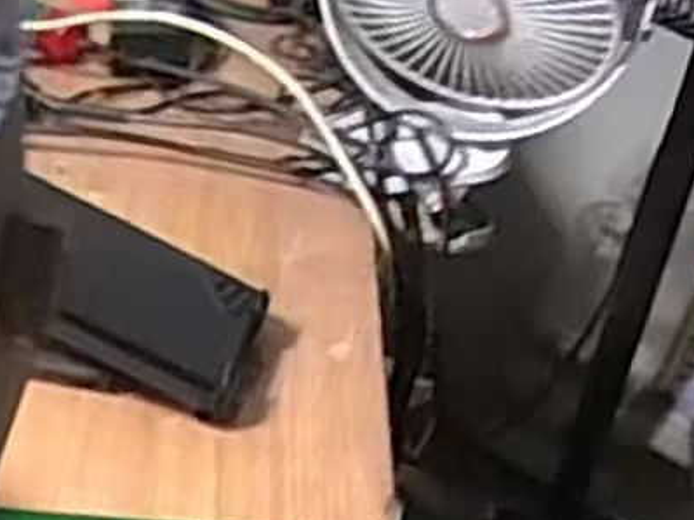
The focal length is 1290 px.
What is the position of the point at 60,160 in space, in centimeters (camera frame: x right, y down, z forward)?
(-14.7, -5.1, 65.3)

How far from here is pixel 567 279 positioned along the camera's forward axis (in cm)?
154.7

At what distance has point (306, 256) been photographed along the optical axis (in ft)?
1.97

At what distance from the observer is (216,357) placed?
1.659ft

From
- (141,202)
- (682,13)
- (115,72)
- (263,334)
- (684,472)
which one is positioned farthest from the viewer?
(684,472)

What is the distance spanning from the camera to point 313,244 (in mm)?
610

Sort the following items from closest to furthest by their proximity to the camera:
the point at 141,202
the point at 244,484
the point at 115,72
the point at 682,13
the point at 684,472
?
the point at 244,484 → the point at 141,202 → the point at 115,72 → the point at 682,13 → the point at 684,472

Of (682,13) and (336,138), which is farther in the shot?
(682,13)

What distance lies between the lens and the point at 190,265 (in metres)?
0.53

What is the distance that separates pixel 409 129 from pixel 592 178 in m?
0.85

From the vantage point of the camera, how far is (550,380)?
61.10 inches

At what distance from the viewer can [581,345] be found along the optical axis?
5.060ft

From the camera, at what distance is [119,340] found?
1.555 feet

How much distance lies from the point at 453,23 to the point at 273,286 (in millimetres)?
170

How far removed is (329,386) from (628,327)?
103.3 cm

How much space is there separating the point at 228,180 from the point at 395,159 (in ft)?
0.28

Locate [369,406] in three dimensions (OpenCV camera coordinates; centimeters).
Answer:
(0.9, 6.0, 52.8)

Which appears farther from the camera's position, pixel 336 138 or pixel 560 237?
pixel 560 237

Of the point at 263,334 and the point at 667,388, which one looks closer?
the point at 263,334

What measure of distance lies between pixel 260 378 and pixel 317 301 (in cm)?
6.1

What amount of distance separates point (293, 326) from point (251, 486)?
0.10 metres

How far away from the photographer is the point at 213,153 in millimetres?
667

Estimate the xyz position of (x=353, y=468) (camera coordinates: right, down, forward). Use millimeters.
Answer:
(3, 79, 488)
